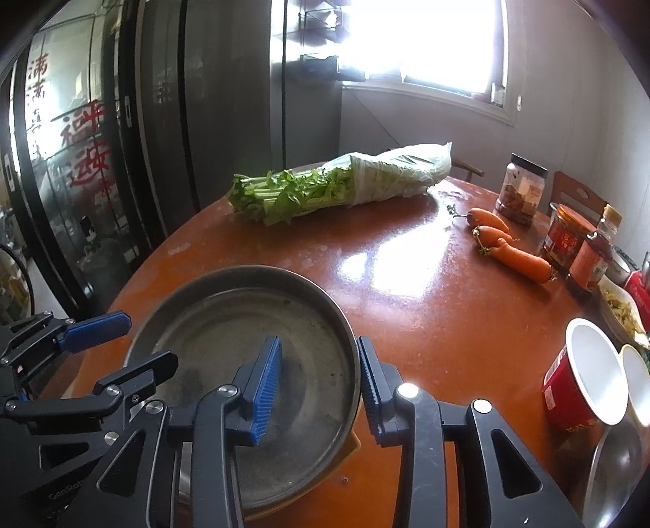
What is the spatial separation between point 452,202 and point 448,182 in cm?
16.0

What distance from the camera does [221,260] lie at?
0.259 metres

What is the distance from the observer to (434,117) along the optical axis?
3.222 ft

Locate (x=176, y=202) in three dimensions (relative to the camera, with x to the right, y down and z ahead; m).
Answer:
(-0.795, -0.414, 1.179)

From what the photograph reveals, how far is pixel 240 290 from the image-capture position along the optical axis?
16.0cm

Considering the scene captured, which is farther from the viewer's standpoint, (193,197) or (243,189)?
(193,197)

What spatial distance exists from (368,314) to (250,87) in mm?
833

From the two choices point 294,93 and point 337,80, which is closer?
point 294,93

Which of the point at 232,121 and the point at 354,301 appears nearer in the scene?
the point at 354,301

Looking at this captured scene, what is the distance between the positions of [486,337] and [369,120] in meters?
1.298

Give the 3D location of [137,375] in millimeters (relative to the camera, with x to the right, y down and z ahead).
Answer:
(-93, 50, 95)

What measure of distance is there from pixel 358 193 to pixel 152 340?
30.3 centimetres

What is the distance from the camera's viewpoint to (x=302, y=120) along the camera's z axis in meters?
0.857

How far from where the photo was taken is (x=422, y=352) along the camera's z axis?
180 mm

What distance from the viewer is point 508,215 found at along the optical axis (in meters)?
0.411

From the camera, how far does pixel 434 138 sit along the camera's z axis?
1051 millimetres

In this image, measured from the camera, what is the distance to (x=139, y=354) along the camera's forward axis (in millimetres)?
121

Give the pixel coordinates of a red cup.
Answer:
(581, 381)
